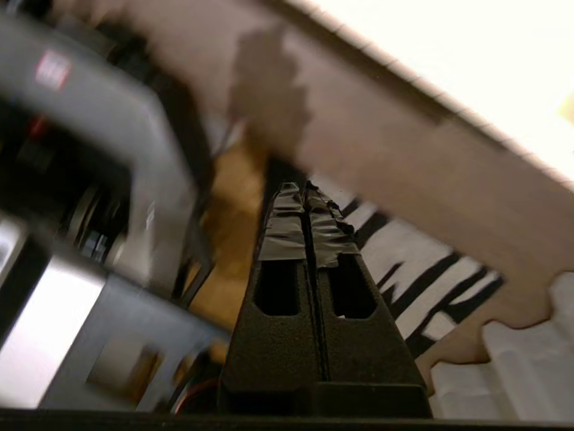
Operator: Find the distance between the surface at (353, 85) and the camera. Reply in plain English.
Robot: From the viewpoint of this photo, the surface at (353, 85) is 676 mm away.
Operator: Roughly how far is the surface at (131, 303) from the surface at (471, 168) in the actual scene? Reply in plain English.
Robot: The segment joining the surface at (131, 303) and the surface at (471, 168) has a length of 657 mm.
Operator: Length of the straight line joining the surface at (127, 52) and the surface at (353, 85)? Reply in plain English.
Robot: In the real scene, the surface at (127, 52) and the surface at (353, 85) are separated by 371 mm, point to point.
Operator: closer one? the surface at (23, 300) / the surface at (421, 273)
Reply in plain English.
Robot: In the depth comparison of the surface at (23, 300) and the surface at (421, 273), the closer one is the surface at (23, 300).
